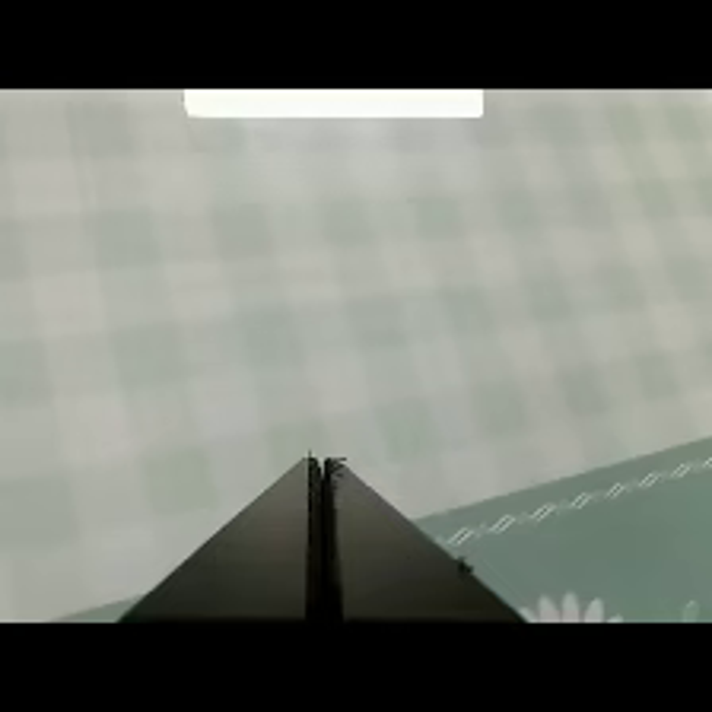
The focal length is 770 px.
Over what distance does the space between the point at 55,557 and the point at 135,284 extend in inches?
6.38

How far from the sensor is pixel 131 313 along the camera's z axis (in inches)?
17.70

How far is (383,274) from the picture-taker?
0.52m

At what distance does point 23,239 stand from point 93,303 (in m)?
0.05

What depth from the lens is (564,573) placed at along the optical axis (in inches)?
19.99

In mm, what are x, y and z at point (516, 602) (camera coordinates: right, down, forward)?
(118, 150, 489)

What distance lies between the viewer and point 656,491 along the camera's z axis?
1.828ft

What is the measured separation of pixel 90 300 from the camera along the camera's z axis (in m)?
0.44

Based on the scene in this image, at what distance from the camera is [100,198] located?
461 mm

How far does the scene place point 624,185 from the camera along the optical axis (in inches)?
24.75

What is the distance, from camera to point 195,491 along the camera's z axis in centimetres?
43.3

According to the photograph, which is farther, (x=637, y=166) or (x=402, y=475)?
(x=637, y=166)

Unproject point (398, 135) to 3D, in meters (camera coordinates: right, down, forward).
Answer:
(0.049, -0.172, 0.561)

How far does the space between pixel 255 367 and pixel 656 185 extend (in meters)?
0.40

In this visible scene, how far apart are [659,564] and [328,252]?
31.9 centimetres

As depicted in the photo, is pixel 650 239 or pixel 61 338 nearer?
pixel 61 338

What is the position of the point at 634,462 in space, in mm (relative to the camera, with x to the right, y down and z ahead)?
(221, 69, 557)

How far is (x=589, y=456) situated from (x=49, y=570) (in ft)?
1.20

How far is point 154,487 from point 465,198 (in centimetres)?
30.9

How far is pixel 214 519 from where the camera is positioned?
1.419ft
